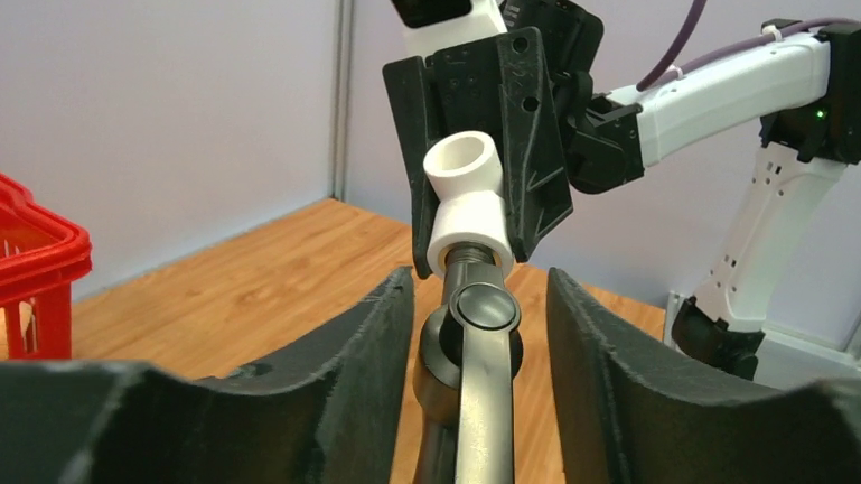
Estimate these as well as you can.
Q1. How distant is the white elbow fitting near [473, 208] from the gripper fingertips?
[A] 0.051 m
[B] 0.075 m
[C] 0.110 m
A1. [A] 0.051 m

